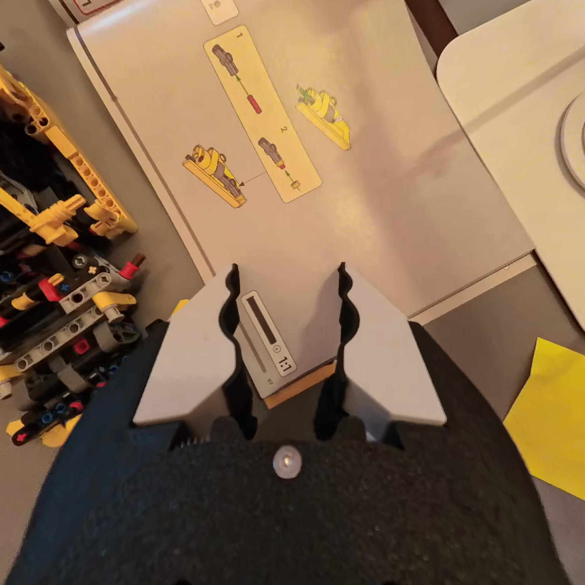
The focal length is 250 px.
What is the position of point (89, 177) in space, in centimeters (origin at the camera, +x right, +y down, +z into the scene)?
(-12.3, -7.0, 14.9)

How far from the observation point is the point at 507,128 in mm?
158

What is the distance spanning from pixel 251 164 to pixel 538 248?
18.7cm

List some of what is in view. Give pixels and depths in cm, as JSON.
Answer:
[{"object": "yellow sticky note", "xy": [557, 411], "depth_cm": 14.8}]

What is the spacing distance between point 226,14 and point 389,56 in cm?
10.2

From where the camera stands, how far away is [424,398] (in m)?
0.065

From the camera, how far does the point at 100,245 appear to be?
149 millimetres

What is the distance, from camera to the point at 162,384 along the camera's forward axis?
0.227ft

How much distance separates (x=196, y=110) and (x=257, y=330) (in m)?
0.140

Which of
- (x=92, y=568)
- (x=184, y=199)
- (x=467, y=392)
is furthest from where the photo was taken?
(x=184, y=199)

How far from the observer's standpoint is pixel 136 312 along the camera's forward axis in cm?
15.2

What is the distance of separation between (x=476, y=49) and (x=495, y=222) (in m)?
0.116

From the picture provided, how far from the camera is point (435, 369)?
0.073 metres

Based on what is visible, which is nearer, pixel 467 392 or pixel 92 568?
pixel 92 568

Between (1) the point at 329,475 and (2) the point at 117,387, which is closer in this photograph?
(1) the point at 329,475

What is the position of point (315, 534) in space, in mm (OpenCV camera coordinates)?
(4, 40, 41)

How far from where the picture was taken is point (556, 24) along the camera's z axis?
0.163m

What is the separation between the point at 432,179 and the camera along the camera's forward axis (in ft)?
0.516
